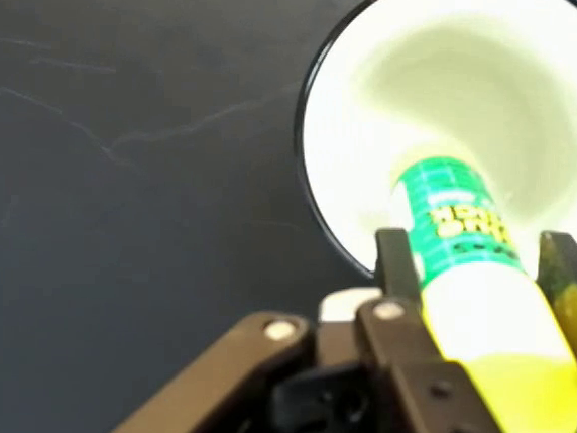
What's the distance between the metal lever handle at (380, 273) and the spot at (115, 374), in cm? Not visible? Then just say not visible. not visible
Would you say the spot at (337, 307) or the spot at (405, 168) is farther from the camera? The spot at (405, 168)
